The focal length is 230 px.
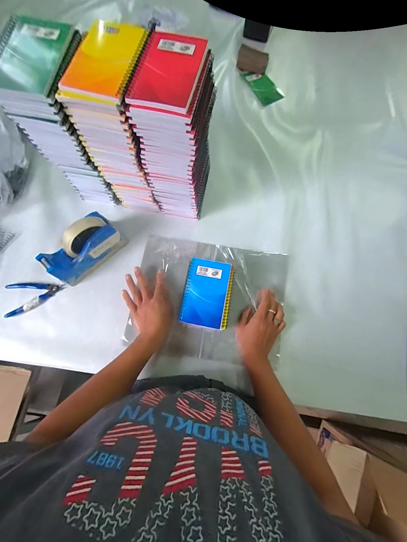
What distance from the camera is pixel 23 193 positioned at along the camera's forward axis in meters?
0.561

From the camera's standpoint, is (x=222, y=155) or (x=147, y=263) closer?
(x=147, y=263)

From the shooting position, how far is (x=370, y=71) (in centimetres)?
64.5

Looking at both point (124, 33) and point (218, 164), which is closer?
point (124, 33)

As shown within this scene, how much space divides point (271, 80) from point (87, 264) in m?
0.737

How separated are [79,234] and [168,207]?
0.200 meters

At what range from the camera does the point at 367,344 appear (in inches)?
18.56

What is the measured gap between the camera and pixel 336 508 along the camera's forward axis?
275 mm

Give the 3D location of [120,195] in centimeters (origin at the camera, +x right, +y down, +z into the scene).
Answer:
(-18.7, -17.0, 51.2)

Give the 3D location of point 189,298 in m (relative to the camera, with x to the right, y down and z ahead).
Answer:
(-0.028, 0.054, 0.445)

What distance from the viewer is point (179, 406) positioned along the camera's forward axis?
10.86 inches

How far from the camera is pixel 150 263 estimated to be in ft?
1.704

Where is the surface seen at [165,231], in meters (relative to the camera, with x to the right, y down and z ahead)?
(-0.090, -0.093, 0.542)

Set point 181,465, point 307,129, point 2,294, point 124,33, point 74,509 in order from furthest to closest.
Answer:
point 307,129
point 2,294
point 124,33
point 181,465
point 74,509

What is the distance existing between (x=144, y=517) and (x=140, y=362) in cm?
25.3

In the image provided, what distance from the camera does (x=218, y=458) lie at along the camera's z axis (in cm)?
21.8

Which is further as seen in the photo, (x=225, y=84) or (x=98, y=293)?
(x=225, y=84)

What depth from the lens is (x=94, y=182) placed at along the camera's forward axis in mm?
531

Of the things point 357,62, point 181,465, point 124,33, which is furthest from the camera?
point 357,62

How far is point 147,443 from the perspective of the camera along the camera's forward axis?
0.219m

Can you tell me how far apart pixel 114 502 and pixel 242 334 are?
0.317m

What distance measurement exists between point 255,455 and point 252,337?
21.8 cm

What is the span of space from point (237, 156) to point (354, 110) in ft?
1.178
